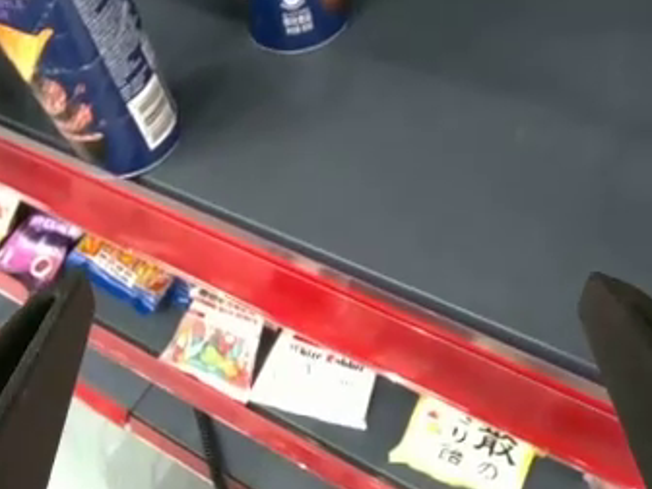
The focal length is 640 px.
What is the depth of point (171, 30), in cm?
41.6
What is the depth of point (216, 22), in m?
0.409
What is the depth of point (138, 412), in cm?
119.0
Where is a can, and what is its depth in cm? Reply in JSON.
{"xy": [61, 14], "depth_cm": 25.5}
